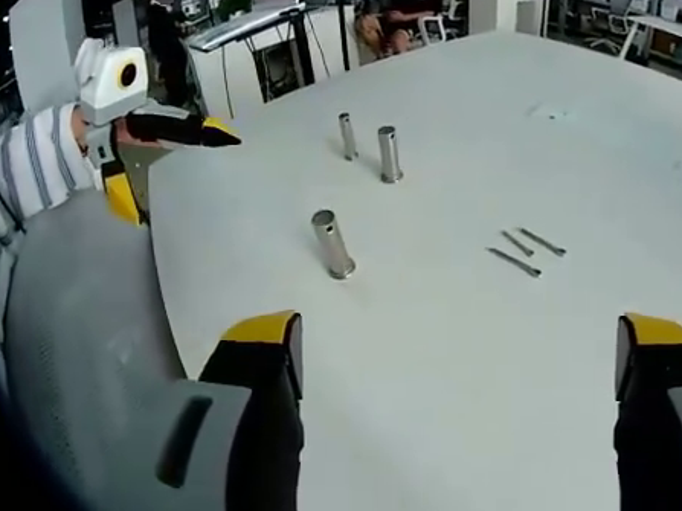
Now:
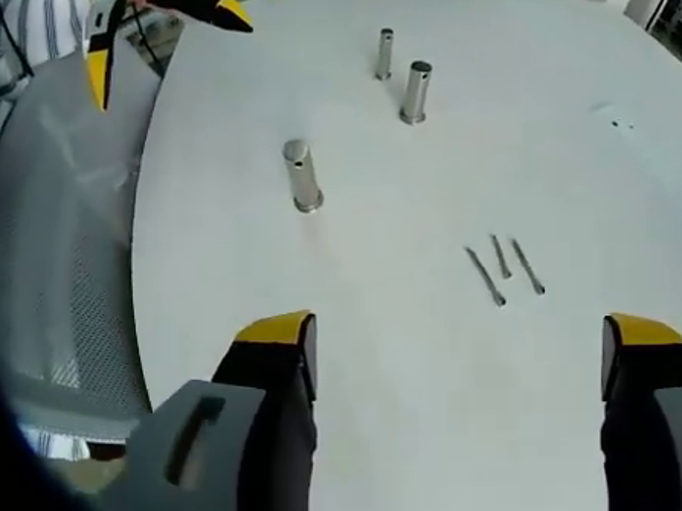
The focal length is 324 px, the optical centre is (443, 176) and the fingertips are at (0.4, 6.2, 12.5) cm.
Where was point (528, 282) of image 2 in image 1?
[549, 252]
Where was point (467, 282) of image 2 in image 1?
[501, 271]
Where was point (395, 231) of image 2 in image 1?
[425, 260]
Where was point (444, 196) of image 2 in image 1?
[450, 220]
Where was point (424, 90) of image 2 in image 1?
[395, 149]
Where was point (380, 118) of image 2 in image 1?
[365, 186]
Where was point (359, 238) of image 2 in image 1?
[398, 278]
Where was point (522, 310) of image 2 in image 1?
[555, 273]
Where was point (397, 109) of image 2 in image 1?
[377, 174]
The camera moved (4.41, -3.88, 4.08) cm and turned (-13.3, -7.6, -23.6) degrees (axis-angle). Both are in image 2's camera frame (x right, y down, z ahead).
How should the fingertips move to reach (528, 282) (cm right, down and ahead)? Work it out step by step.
In image 1: (549, 252)
Lens distortion: small
Corrected for the turn = (549, 252) rotated by (13.3, 7.6, 23.6) degrees = (567, 224)
Parallax in y = 224 - 282 = -58 px
Pixels from centre = 224 - 176 = 48 px
Depth = (focal length * move down - pixels from centre * move ahead) / parallax = (324 * (-3.88) - 48 * 4.08) / (-58) = (-1257.12 - 195.84) / (-58) = -1452.96 / (-58) = 25.1 cm
Right of the camera ≈ 7.1 cm
Down from the camera ≈ 8.8 cm
From the fingertips = (right, down, depth) - fingertips = (7.1, 8.8, 25.1) - (0.4, 6.2, 12.5) = (6.7, 2.6, 12.6) cm
If I closed now, would that point be between the fingertips? no
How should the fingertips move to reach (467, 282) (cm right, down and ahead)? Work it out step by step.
In image 1: (501, 271)
Lens distortion: small
Corrected for the turn = (501, 271) rotated by (13.3, 7.6, 23.6) degrees = (514, 220)
Parallax in y = 220 - 282 = -62 px
Pixels from centre = 220 - 176 = 44 px
Depth = (focal length * move down - pixels from centre * move ahead) / parallax = (324 * (-3.88) - 44 * 4.08) / (-62) = (-1257.12 - 179.52) / (-62) = -1436.64 / (-62) = 23.2 cm
Right of the camera ≈ 1.8 cm
Down from the camera ≈ 7.9 cm
From the fingertips = (right, down, depth) - fingertips = (1.8, 7.9, 23.2) - (0.4, 6.2, 12.5) = (1.4, 1.7, 10.7) cm
If I closed now, would that point be between the fingertips? no
